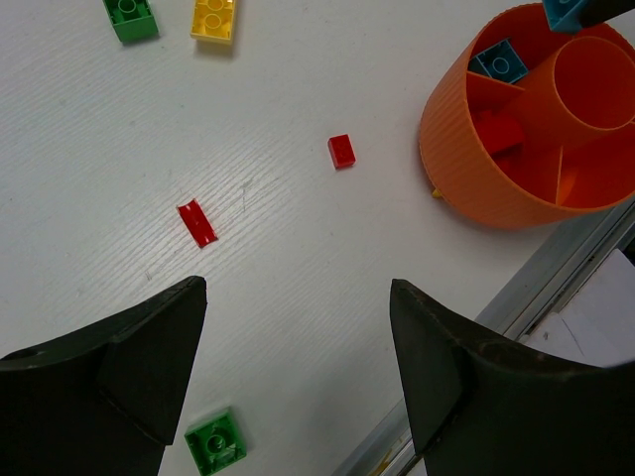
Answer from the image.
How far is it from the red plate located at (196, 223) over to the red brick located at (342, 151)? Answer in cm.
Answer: 13
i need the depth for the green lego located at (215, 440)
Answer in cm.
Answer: 26
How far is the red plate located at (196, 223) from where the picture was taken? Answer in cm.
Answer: 29
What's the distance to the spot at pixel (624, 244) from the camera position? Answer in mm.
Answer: 352
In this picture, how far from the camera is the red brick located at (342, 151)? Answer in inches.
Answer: 13
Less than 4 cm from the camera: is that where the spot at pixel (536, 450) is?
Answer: no
